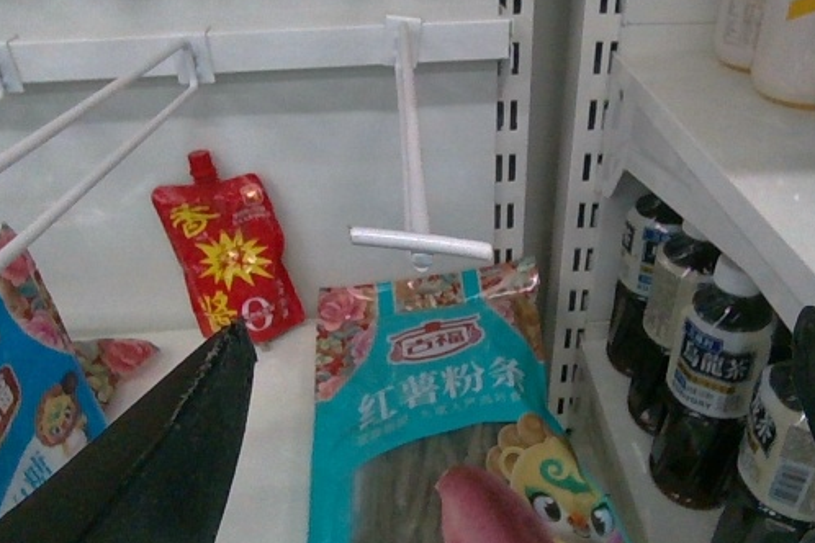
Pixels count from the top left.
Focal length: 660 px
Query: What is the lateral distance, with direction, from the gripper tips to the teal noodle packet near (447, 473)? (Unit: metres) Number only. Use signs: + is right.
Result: -0.015
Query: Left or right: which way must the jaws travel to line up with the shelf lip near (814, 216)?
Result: right
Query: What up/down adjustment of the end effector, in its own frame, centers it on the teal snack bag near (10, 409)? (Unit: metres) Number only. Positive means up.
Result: -0.179
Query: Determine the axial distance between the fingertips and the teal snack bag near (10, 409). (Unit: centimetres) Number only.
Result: 14.9
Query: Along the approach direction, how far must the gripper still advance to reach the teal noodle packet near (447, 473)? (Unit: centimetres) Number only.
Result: 19.1
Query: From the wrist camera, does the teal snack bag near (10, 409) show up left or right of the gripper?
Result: left
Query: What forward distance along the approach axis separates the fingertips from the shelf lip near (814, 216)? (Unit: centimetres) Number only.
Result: 18.4
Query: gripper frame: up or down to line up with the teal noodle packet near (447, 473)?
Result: down
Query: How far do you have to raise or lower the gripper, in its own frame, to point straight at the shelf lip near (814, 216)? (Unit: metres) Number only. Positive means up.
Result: -0.090
